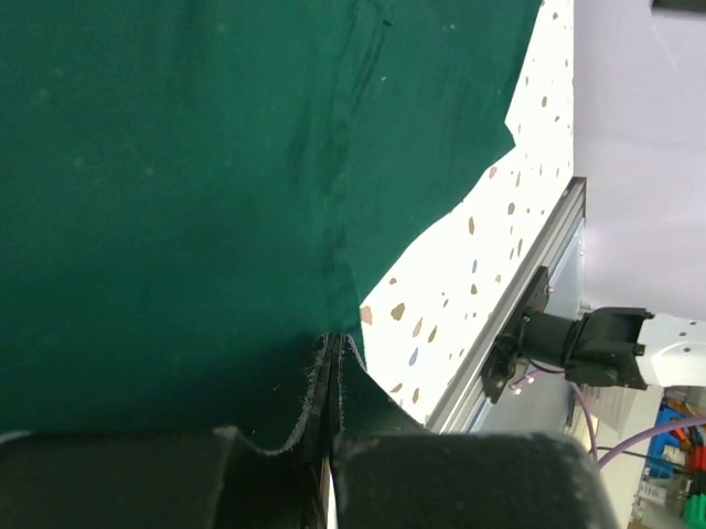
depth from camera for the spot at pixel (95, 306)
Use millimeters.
Estimated at 119 mm.
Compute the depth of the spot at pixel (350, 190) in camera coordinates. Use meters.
Close to 0.193 m.
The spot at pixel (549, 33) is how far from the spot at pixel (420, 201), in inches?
About 14.1 in.
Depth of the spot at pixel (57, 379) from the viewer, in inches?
Somewhere near 4.5 in.
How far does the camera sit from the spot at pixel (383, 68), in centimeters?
The depth is 19.2 cm.
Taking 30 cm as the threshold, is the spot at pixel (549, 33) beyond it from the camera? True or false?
True.
